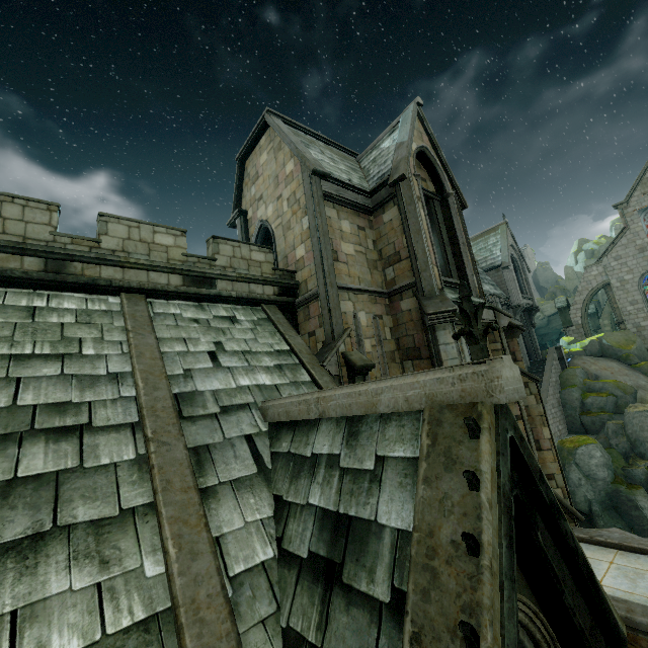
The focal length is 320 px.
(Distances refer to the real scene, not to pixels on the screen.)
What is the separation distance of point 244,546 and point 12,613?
96.5 inches

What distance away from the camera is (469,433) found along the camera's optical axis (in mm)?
3191

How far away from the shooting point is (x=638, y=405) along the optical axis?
20672 millimetres

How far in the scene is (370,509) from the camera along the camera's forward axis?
3.81 meters

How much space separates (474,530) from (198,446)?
459cm

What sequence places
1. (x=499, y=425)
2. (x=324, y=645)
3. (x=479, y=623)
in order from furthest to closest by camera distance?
(x=324, y=645), (x=499, y=425), (x=479, y=623)

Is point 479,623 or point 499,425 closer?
point 479,623

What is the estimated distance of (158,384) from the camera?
6398 mm

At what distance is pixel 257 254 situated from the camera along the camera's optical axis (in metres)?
11.4

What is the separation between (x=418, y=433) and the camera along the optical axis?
3.79 metres

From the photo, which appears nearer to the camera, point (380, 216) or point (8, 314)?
point (8, 314)

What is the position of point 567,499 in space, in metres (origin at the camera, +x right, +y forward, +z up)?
(9.56, 12.72, -6.90)

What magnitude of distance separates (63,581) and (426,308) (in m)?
9.50

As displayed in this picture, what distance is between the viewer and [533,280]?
68.4m

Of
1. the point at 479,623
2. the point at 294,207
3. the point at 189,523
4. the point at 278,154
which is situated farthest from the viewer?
the point at 278,154

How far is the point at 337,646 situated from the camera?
335 cm

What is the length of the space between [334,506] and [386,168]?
40.5 feet

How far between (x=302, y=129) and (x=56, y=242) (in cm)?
1118

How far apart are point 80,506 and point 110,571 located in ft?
3.18

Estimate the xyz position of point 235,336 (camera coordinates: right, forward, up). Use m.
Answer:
(-2.47, 9.02, -0.35)

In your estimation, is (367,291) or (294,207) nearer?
(367,291)

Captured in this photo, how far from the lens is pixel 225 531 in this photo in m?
4.72

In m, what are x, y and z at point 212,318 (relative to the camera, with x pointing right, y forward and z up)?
(-3.24, 9.38, 0.16)
